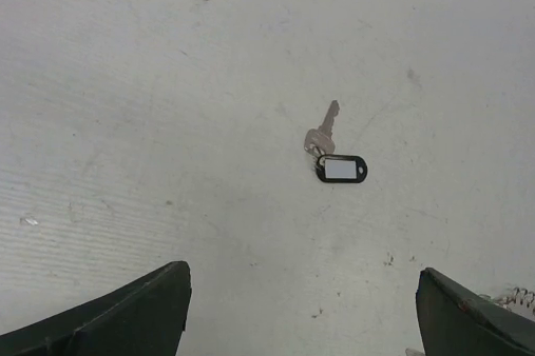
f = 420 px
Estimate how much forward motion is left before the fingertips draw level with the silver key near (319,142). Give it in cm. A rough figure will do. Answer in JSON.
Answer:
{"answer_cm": 17}
